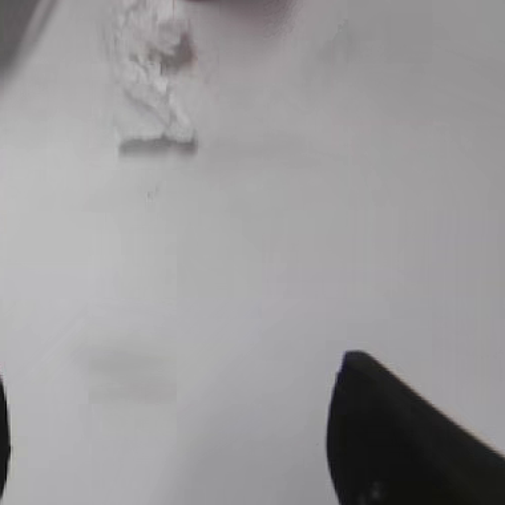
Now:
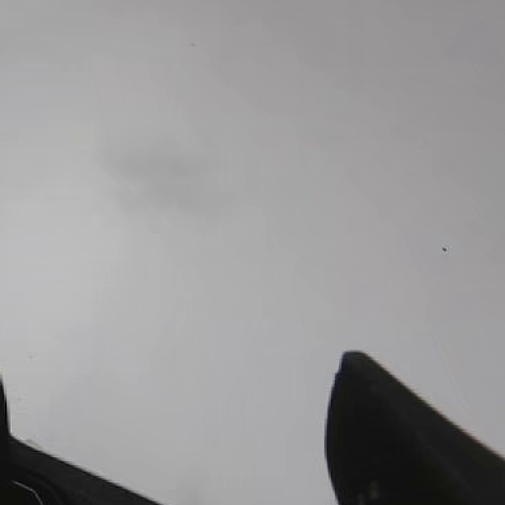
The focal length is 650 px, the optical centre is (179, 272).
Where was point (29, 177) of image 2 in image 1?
[17, 383]
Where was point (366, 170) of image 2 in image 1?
[306, 364]
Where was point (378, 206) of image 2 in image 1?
[315, 397]
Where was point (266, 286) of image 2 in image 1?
[220, 473]
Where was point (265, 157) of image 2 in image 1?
[220, 355]
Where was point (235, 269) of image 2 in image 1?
[195, 459]
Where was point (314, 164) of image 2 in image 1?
[262, 360]
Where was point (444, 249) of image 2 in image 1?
hidden
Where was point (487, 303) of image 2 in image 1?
hidden
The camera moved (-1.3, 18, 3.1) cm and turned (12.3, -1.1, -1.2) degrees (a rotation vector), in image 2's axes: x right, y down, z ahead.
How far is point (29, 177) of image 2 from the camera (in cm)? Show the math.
Match in image 1: (17, 383)
Lens distortion: small
Corrected for the turn = (17, 383) rotated by (-12.3, 1.1, 1.2) degrees = (17, 530)
Shift in y = 530 - 177 = 353 px
Pixels from centre = 530 - 272 = 258 px
Depth = (focal length * move down - pixels from centre * move ahead) / shift = (650 * 18 - 258 * 3.1) / 353 = (11700 - 799.8) / 353 = 10900.2 / 353 = 30.9 cm
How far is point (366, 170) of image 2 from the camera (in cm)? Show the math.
Match in image 1: (306, 364)
Lens distortion: small
Corrected for the turn = (306, 364) rotated by (-12.3, 1.1, 1.2) degrees = (323, 517)
Shift in y = 517 - 170 = 347 px
Pixels from centre = 517 - 272 = 245 px
Depth = (focal length * move down - pixels from centre * move ahead) / shift = (650 * 18 - 245 * 3.1) / 347 = (11700 - 759.5) / 347 = 10940.5 / 347 = 31.5 cm
